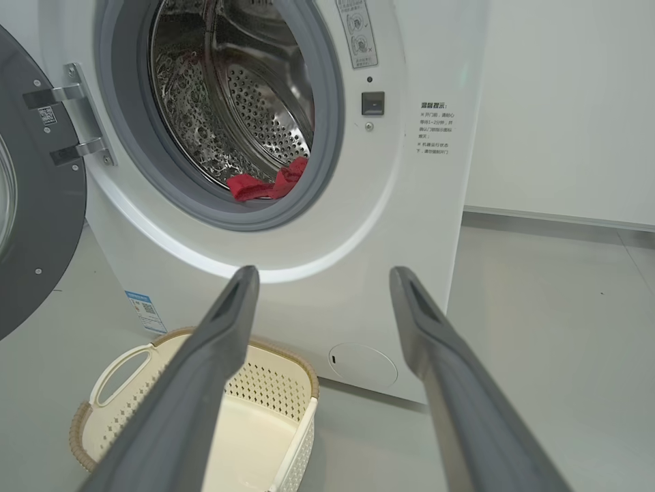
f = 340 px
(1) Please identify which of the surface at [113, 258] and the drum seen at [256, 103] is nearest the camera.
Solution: surface at [113, 258]
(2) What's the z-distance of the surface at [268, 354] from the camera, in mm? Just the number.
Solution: 475
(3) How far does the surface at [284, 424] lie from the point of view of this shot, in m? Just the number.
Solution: 0.501
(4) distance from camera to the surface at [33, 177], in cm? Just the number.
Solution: 36.8
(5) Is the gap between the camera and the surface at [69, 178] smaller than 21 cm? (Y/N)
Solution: N.
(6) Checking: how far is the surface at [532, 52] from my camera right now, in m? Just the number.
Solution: 0.700
